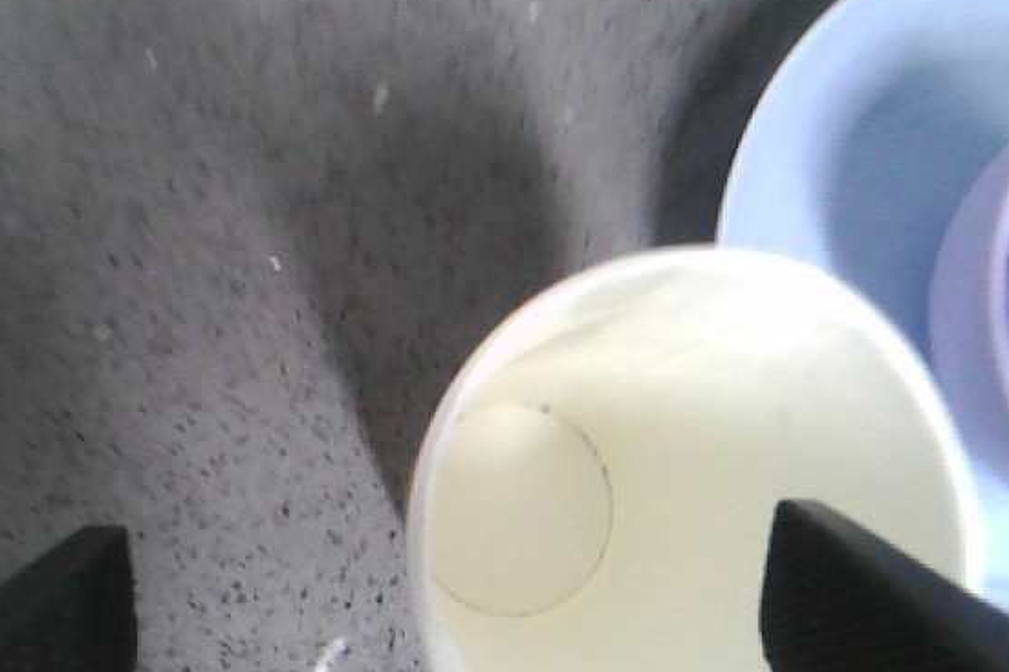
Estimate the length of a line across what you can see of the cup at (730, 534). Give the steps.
Physical size ≈ 9.2 cm
Opposite edges: (409, 534), (980, 534)
Size in pixels = 980 − 409 = 571 px
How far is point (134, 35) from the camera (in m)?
0.255
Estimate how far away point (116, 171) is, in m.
0.251
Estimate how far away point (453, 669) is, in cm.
13.6
